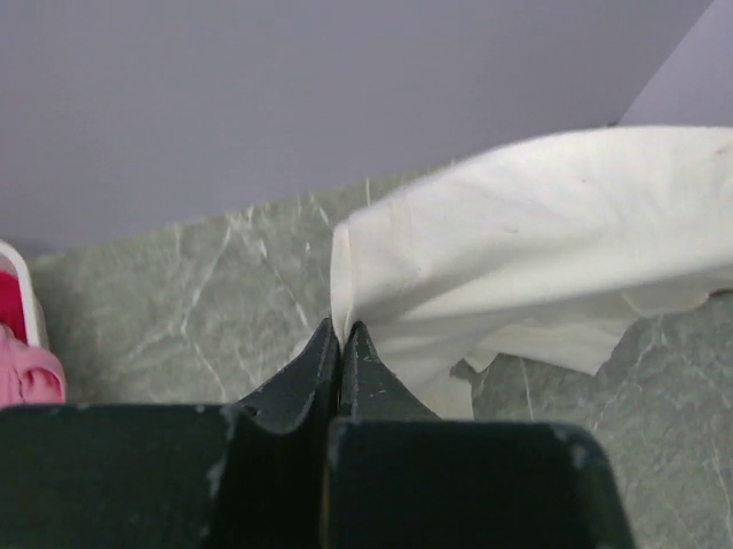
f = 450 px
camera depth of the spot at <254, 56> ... 45 centimeters
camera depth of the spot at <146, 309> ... 55 centimeters
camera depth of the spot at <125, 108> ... 45 centimeters
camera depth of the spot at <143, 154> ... 51 centimeters
